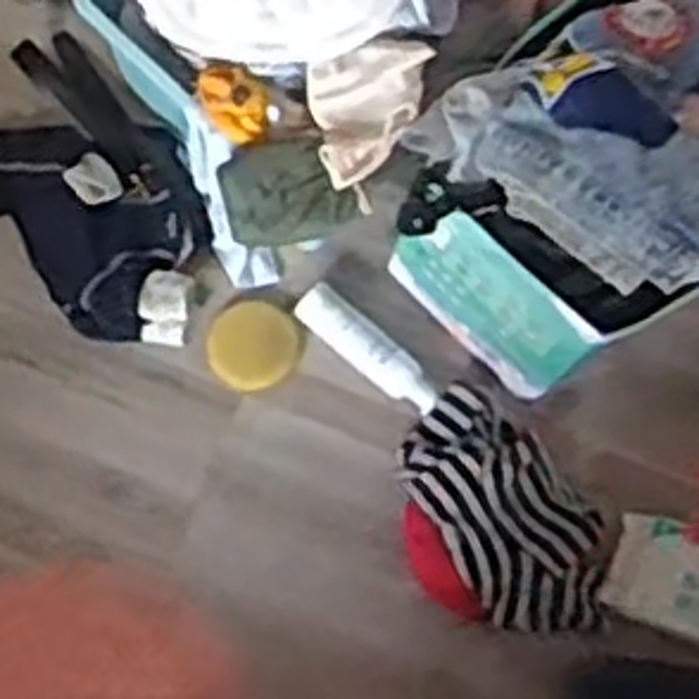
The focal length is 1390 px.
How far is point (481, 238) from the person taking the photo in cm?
130.5

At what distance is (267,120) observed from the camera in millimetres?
1359

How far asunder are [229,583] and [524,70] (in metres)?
0.617

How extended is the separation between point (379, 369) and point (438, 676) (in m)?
0.332

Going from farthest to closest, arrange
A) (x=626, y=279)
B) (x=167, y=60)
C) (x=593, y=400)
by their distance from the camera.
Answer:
1. (x=593, y=400)
2. (x=167, y=60)
3. (x=626, y=279)

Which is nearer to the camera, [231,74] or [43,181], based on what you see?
[231,74]

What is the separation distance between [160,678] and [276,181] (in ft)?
2.586

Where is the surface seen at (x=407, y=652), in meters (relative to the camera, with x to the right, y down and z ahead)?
(0.060, 0.317, 1.467)

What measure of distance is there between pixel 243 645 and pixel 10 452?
0.331 meters

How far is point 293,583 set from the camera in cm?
148.8

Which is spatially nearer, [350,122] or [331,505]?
[350,122]

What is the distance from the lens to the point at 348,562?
1490mm

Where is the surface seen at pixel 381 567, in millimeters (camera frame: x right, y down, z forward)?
(33, 232, 1489)

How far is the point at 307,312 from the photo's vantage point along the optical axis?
5.065ft

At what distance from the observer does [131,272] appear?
60.28 inches

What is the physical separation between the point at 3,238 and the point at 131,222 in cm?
14.7

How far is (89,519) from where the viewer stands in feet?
4.923

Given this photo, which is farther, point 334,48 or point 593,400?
point 593,400

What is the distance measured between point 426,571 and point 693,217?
1.566 feet

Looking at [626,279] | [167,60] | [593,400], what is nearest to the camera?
[626,279]

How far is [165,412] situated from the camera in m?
1.517

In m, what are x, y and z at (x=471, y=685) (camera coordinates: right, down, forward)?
(0.125, 0.346, 1.447)

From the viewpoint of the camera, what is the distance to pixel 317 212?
135.6 cm
